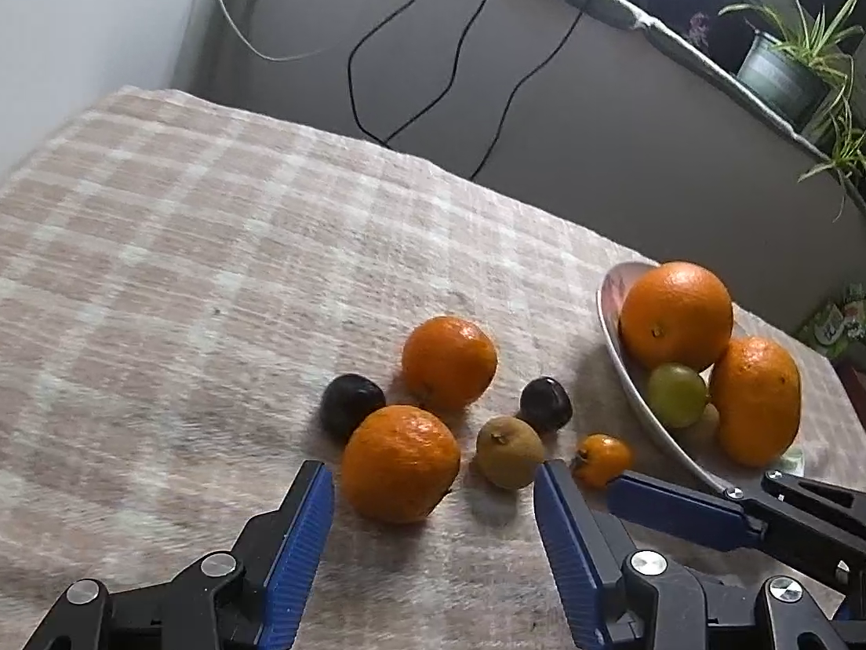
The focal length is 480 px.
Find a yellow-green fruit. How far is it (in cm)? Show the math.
Pixel: (508, 447)
Opposite edges: (492, 482), (524, 422)
Size in pixels = sqrt((524 - 492)^2 + (482 - 422)^2) = 68 px
True size: about 2.6 cm
Distance from the camera = focal length * true size / size in pixels = 480 * 2.6 / 68 = 18.4 cm
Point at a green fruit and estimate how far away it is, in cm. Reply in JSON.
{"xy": [674, 389], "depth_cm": 21.3}
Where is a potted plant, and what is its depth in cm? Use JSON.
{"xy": [791, 67], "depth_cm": 50.3}
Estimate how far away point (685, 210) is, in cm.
65.6
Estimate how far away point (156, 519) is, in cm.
12.2
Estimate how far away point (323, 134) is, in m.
0.308
